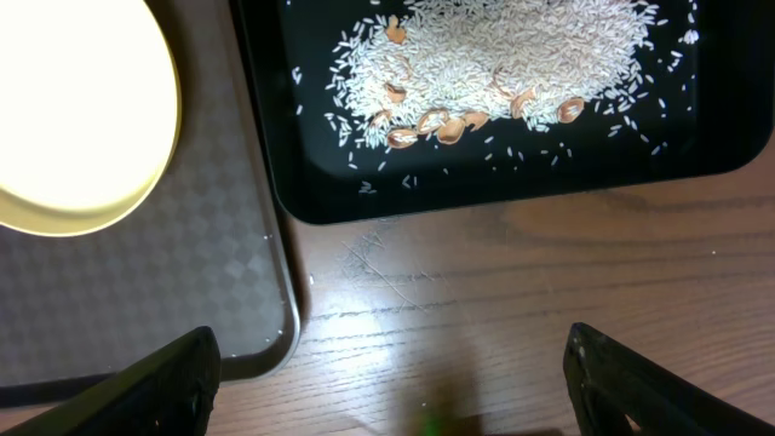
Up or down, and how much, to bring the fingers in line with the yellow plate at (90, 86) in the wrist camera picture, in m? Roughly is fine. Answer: up by 0.04 m
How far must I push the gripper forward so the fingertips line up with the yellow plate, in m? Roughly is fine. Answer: 0.20 m
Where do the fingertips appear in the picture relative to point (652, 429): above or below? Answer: above
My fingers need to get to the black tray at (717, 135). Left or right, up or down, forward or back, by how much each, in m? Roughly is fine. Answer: right by 0.21 m / up by 0.02 m / forward by 0.17 m
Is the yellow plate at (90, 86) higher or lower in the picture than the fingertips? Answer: higher
